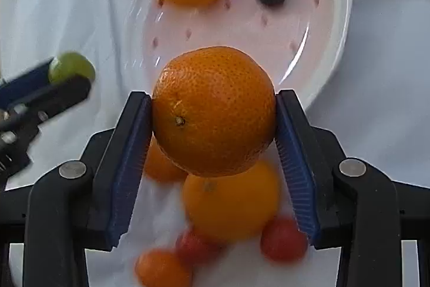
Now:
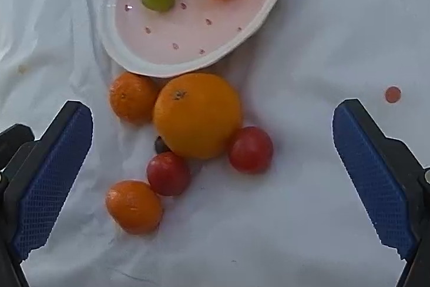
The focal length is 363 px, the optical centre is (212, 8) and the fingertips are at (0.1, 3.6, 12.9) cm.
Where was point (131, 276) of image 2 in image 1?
out of view
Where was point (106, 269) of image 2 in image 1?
out of view
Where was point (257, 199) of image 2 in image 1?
out of view
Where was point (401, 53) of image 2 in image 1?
out of view
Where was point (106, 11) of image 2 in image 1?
[131, 45]
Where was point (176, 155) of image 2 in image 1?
[205, 238]
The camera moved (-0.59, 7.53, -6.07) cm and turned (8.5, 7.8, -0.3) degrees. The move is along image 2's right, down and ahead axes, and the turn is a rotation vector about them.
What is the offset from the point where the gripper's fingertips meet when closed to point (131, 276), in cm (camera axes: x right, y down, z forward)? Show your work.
In image 1: out of view, so can't triangulate
Depth: about 20.8 cm
Right of the camera: about -5.9 cm
Down from the camera: about 19.6 cm
From the fingertips = (right, down, depth) - fingertips = (-5.9, 19.6, 20.8) - (0.1, 3.6, 12.9) = (-6.0, 16.0, 7.9) cm
If I closed now, would that point be between the fingertips? no
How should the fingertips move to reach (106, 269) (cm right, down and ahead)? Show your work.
In image 1: out of view, so can't triangulate
Depth: about 21.7 cm
Right of the camera: about -8.1 cm
Down from the camera: about 20.0 cm
From the fingertips = (right, down, depth) - fingertips = (-8.1, 20.0, 21.7) - (0.1, 3.6, 12.9) = (-8.2, 16.4, 8.8) cm
If I closed now, would that point be between the fingertips? no
